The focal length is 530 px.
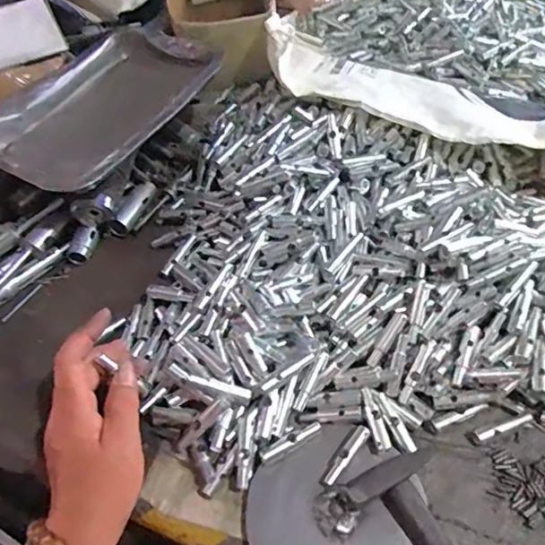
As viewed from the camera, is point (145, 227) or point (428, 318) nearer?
point (428, 318)

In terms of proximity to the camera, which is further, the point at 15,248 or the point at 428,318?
the point at 15,248

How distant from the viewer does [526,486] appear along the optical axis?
0.399m

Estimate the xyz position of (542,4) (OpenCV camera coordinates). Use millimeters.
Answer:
(407, -402, 779)

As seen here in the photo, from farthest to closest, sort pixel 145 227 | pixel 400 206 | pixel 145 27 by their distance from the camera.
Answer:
pixel 145 27 → pixel 145 227 → pixel 400 206

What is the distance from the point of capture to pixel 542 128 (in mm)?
561

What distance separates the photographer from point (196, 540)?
389 mm

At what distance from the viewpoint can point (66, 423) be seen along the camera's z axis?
0.380 meters

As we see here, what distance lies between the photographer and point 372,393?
1.402 ft

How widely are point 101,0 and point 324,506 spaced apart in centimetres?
60.4

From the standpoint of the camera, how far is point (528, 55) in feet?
2.278

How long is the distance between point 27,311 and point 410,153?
0.419 meters

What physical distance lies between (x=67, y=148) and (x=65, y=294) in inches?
6.61

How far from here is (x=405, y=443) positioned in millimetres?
411

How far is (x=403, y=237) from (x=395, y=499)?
230mm

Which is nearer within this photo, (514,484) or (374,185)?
(514,484)

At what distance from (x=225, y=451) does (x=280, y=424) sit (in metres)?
0.047

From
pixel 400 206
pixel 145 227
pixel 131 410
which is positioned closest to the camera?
pixel 131 410

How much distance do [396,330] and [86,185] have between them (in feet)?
1.017

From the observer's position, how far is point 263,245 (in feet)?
1.688

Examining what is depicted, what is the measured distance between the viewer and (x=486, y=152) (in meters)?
0.571

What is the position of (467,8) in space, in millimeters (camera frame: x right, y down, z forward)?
(282, -382, 752)

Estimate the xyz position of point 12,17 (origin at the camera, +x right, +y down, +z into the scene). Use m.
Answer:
(-0.284, -0.280, 0.583)
